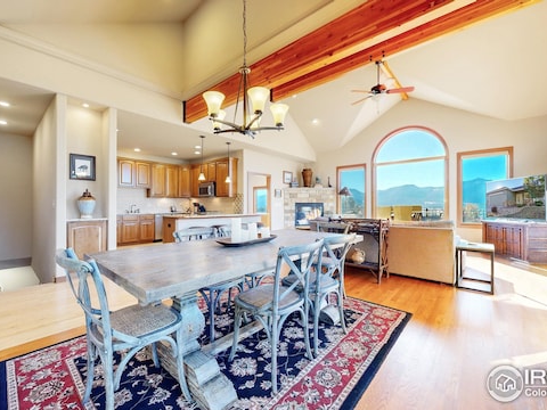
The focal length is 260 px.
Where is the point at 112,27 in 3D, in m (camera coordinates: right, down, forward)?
(-2.47, -2.70, 3.77)

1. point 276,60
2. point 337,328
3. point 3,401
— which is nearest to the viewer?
point 3,401

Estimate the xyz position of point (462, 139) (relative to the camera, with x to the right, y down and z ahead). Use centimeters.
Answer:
(454, -159, 642)

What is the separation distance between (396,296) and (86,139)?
5.03m

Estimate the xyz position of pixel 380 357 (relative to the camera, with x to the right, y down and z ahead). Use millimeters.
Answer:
(794, 1148, 1963)

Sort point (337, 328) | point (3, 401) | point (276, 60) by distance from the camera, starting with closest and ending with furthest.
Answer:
point (3, 401), point (337, 328), point (276, 60)

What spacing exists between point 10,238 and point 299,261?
653 centimetres

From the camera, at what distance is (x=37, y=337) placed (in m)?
2.08

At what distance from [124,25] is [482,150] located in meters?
7.69

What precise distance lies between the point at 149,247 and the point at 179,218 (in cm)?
324

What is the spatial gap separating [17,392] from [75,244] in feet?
8.33

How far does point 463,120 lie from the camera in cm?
640

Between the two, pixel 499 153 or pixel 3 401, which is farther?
pixel 499 153

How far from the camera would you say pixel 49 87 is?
3.22 meters

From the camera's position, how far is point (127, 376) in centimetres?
165

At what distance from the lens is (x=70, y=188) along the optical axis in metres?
3.77

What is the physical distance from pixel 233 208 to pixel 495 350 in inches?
237

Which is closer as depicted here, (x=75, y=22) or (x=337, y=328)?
(x=337, y=328)

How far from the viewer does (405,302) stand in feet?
9.97

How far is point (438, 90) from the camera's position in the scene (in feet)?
18.0

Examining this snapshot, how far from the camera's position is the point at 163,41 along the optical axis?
4350mm

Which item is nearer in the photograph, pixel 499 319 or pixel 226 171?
pixel 499 319

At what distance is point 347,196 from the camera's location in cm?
798
